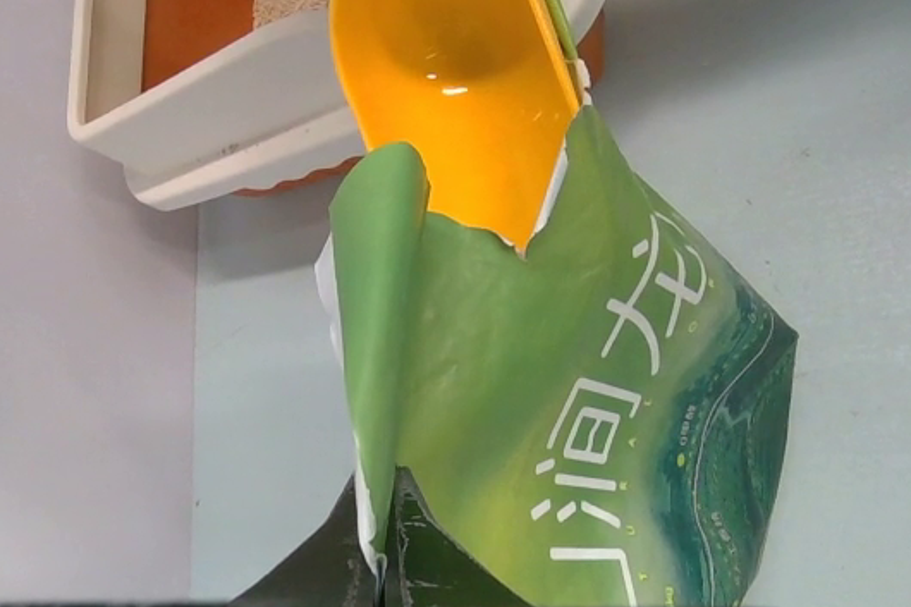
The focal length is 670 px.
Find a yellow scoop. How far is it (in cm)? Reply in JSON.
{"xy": [447, 54], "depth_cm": 19.4}
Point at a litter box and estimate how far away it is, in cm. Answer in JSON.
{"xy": [210, 105], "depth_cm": 40.3}
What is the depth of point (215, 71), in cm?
37.2
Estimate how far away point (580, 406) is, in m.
0.194
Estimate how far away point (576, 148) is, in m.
0.166
